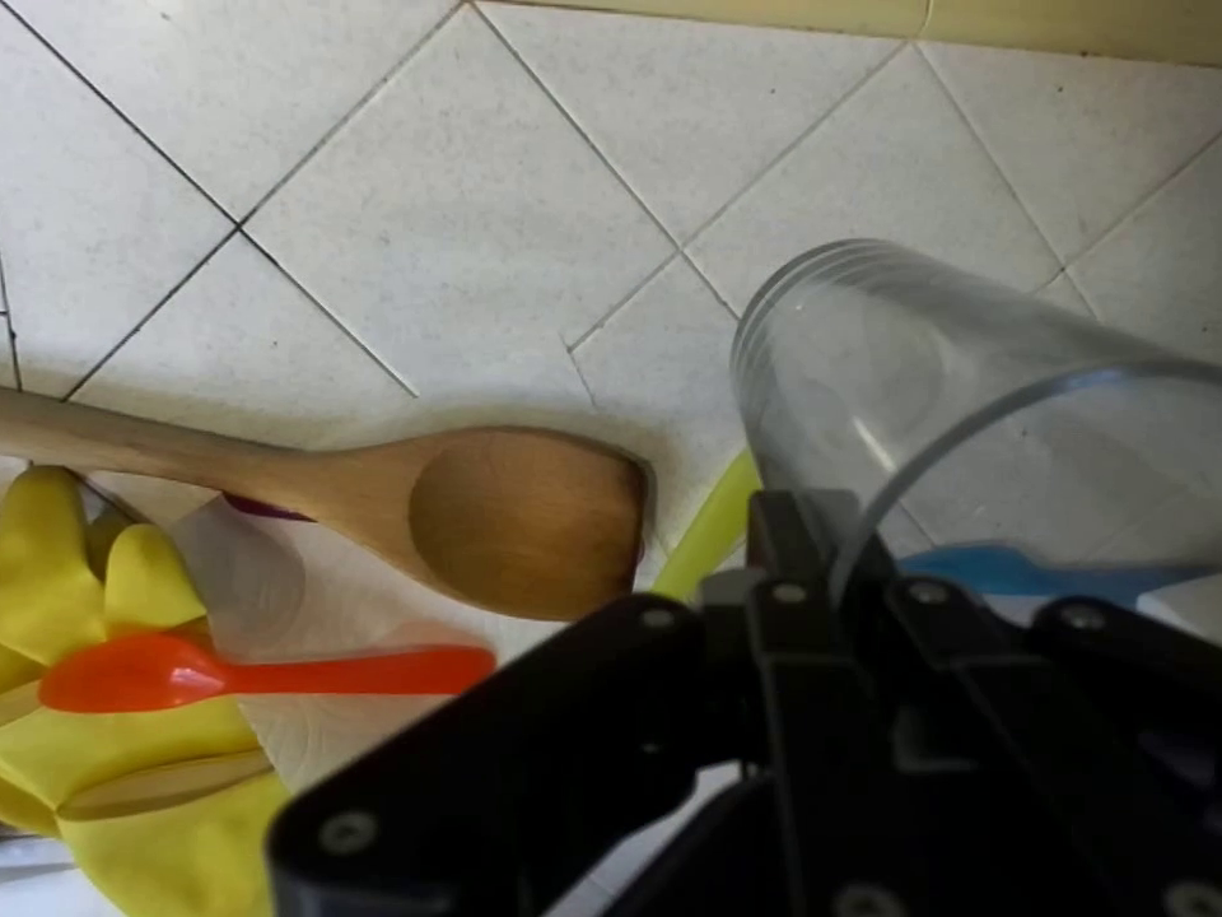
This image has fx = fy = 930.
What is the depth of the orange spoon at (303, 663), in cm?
32.3
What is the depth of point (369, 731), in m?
0.361
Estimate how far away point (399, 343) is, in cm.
33.8
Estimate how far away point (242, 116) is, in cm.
30.6
